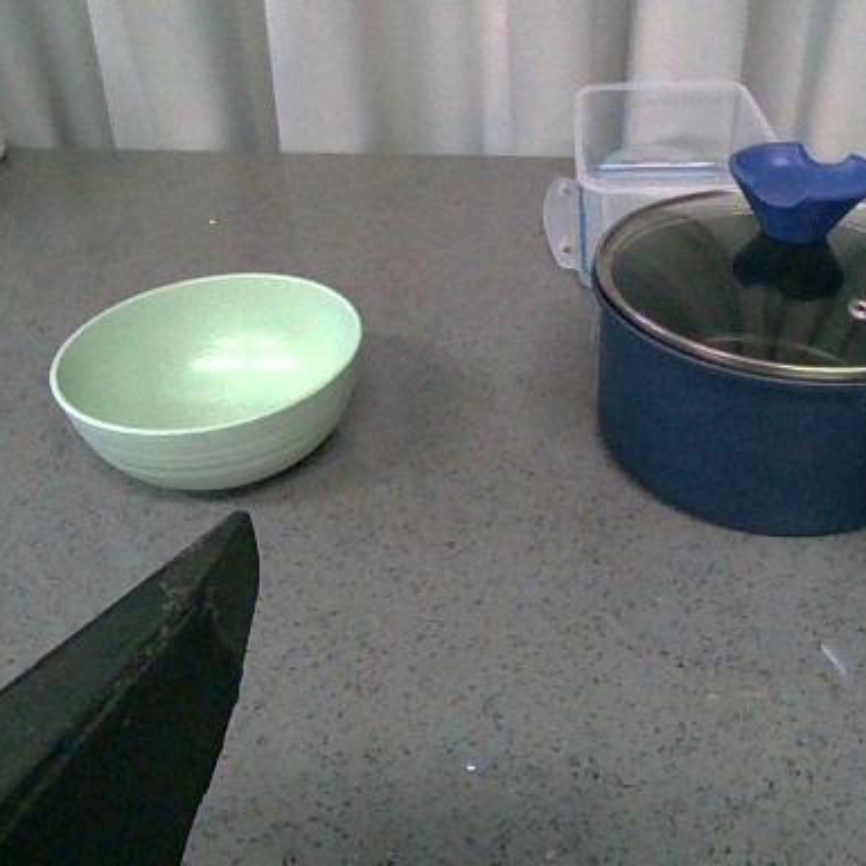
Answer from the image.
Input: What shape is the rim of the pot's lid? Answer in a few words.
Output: Round, like a circle
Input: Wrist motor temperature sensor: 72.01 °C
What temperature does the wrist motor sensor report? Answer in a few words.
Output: 72.01 °C
Input: What direction, left or right, puts the gripper in line with the green bowl seen at [208, 380]?
Output: left
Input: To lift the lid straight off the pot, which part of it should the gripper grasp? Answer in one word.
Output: Knob
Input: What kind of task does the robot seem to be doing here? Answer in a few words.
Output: Handling kitchenware on a counter
